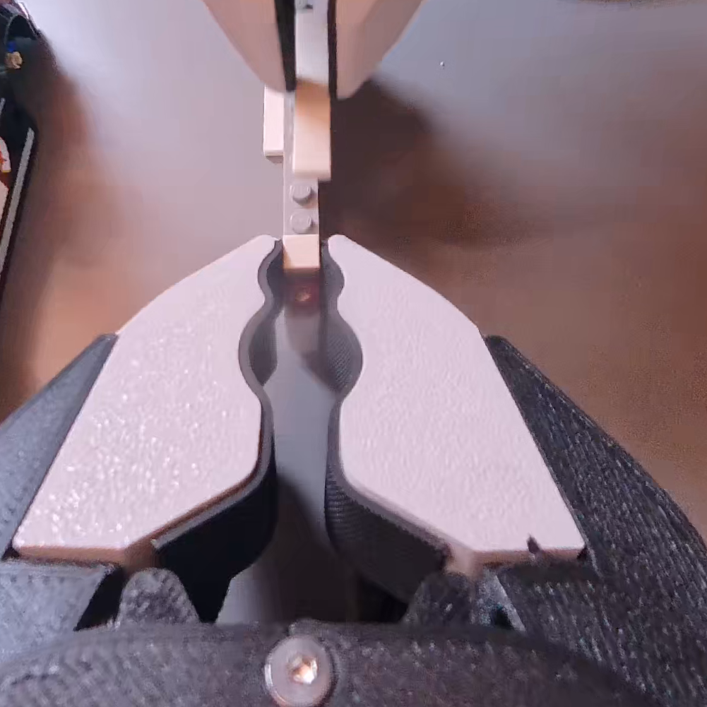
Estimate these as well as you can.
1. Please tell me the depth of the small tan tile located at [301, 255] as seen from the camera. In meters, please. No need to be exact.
about 0.12m
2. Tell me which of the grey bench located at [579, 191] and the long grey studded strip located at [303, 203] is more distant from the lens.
the grey bench
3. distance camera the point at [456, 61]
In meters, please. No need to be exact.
about 0.18m
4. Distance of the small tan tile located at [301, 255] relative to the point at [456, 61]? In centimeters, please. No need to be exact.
about 11cm
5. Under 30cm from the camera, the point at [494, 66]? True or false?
true
